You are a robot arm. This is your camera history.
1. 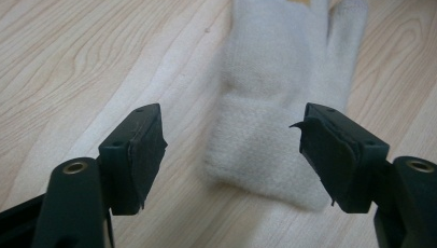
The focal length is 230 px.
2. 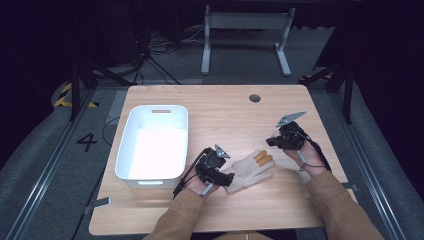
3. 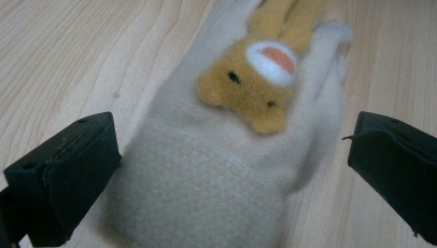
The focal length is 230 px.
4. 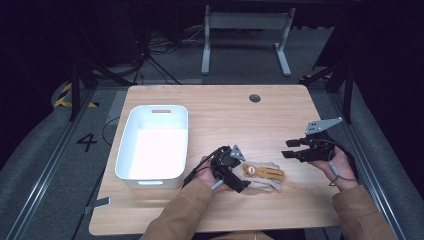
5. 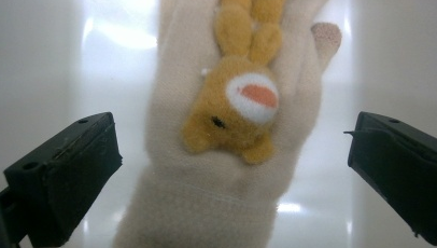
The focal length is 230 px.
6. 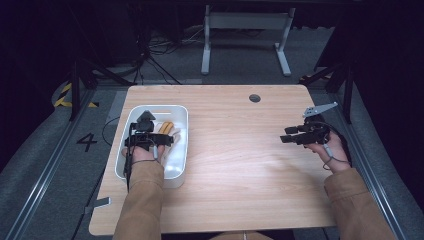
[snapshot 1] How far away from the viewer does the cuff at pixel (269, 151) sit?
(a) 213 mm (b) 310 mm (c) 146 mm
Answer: c
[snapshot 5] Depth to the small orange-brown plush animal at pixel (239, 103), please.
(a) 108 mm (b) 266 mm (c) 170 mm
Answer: a
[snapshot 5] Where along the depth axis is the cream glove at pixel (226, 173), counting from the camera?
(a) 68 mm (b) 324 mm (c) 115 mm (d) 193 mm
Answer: c
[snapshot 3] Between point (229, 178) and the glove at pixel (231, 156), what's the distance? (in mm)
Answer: 8 mm
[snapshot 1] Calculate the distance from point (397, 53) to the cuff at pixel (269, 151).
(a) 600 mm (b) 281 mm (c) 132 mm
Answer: c
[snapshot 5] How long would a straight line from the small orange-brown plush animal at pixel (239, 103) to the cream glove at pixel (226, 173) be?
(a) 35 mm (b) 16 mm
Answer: a
